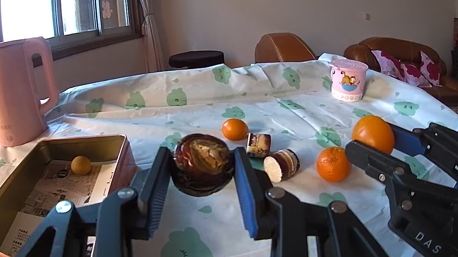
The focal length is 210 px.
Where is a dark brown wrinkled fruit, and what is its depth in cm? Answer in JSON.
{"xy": [202, 162], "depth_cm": 10.4}
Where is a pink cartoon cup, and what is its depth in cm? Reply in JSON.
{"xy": [348, 81], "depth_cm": 39.5}
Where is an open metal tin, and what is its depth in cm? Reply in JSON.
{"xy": [79, 140], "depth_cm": 25.4}
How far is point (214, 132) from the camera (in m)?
0.342
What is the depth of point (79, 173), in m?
0.234
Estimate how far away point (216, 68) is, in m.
0.512
